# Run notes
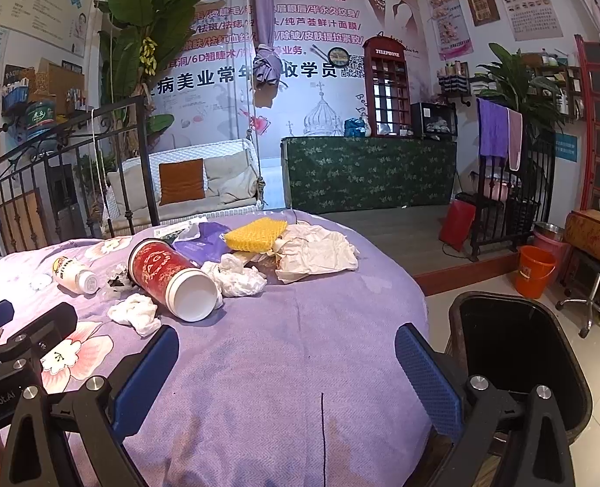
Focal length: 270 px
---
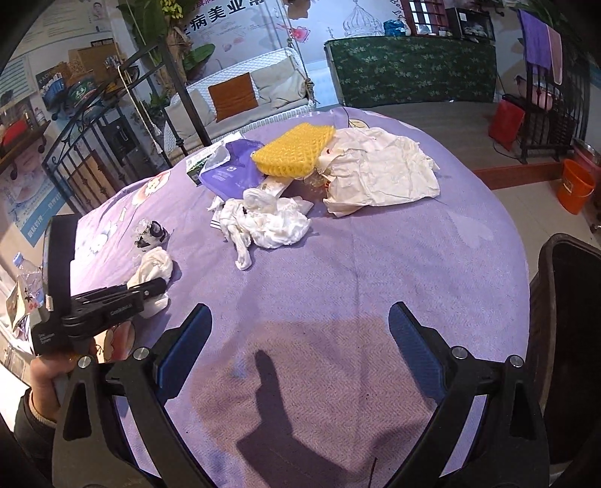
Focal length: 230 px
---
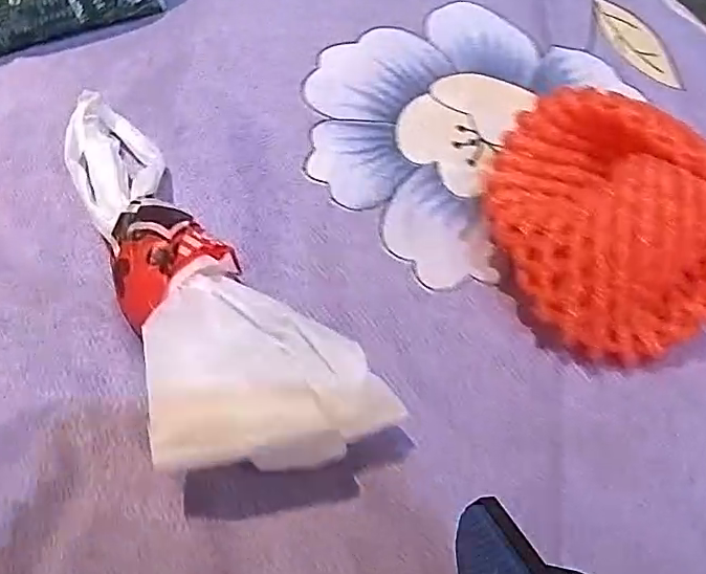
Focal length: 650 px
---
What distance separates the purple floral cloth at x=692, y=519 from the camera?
14 centimetres
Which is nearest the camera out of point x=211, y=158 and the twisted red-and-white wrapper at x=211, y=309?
The twisted red-and-white wrapper at x=211, y=309
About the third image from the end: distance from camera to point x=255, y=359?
26 centimetres
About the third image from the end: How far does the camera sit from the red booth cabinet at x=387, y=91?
264 centimetres
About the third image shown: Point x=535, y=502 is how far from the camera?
14 centimetres
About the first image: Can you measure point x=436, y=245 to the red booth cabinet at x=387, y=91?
199 centimetres
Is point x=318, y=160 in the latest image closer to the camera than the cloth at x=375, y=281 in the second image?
No
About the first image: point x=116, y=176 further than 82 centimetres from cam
Yes
